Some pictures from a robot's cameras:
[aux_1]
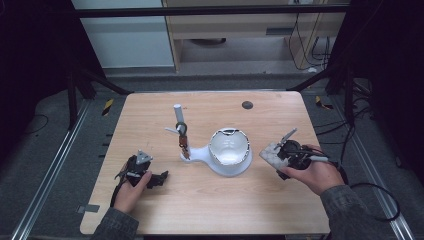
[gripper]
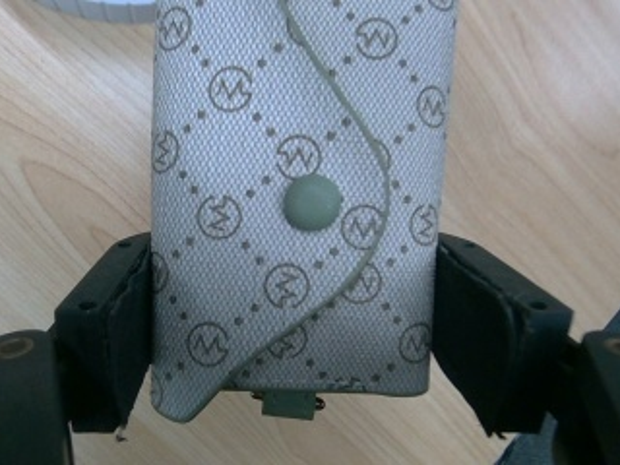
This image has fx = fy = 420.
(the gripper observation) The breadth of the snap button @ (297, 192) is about 0.4 inches.
